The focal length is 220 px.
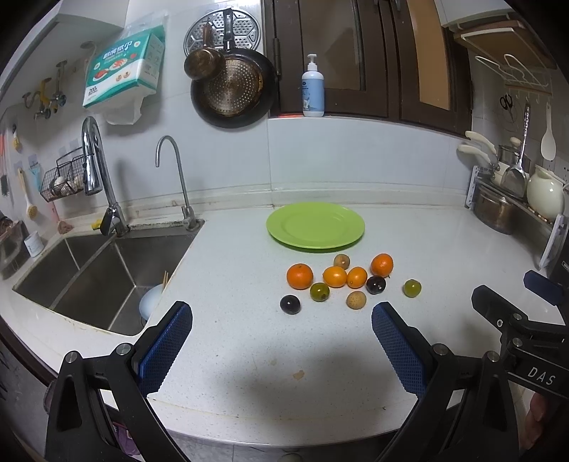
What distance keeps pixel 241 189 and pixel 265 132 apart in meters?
0.178

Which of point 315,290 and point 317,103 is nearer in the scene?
point 315,290

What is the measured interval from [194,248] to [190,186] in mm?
252

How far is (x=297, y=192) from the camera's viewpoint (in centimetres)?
60.5

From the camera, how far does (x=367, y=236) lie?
0.461m

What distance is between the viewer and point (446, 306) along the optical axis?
26.6 cm

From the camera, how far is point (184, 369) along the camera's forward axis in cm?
21.3

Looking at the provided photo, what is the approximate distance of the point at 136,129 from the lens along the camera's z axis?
0.495m

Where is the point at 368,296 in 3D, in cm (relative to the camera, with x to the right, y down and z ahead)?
(13.3, 8.6, 30.8)

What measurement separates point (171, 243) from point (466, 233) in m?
0.828

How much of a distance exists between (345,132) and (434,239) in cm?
36.0

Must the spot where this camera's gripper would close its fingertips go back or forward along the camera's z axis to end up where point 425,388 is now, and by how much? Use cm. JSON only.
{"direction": "back", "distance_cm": 8.0}

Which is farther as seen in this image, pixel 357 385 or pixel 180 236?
pixel 180 236

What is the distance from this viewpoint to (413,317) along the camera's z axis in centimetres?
26.1

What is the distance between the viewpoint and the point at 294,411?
0.571 feet

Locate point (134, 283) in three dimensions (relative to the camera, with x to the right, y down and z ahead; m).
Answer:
(-0.514, 0.150, 0.630)

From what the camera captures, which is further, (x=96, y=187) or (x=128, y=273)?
(x=128, y=273)

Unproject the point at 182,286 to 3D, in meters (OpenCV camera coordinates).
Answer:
(-0.171, 0.080, 0.345)

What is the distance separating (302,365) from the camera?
223 millimetres

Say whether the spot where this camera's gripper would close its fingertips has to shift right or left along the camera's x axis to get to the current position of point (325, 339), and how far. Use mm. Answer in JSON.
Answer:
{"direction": "right", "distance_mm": 56}

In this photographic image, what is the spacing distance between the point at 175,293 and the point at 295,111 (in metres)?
0.558

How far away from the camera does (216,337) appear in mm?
258

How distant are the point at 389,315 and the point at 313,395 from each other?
163mm

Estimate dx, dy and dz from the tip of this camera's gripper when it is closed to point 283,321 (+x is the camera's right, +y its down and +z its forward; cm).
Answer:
(0.3, 7.4, 15.1)

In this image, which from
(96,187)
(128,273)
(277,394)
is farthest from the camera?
(128,273)

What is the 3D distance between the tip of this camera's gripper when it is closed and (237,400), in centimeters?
15.4

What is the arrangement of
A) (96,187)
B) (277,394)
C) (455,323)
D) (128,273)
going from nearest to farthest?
(277,394) < (455,323) < (96,187) < (128,273)
